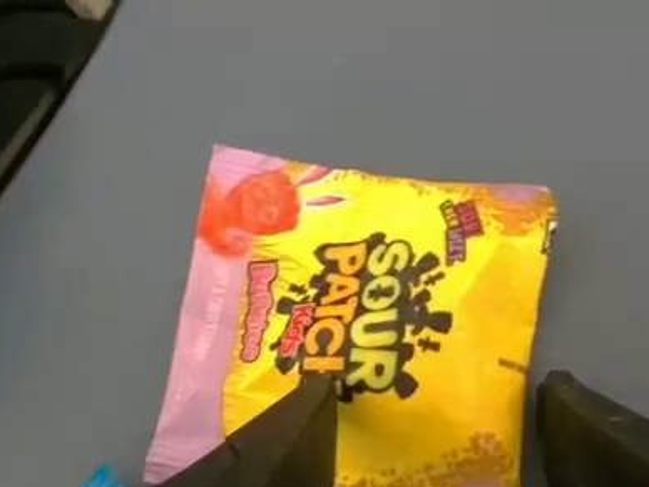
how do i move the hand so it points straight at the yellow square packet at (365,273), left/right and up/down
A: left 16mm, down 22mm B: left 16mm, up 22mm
B
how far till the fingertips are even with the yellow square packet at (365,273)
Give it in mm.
11mm.
